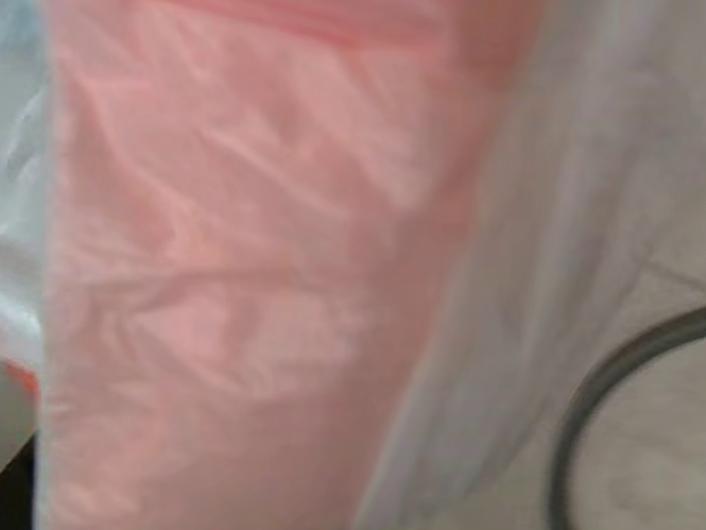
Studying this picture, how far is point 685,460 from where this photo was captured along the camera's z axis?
378 millimetres

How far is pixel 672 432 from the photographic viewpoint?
1.242 feet

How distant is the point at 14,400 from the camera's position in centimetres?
61.4

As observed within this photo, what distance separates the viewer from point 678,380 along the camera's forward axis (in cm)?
37.3

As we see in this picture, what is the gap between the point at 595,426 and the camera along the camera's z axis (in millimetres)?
397

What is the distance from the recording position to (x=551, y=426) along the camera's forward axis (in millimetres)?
408

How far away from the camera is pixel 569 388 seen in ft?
1.314
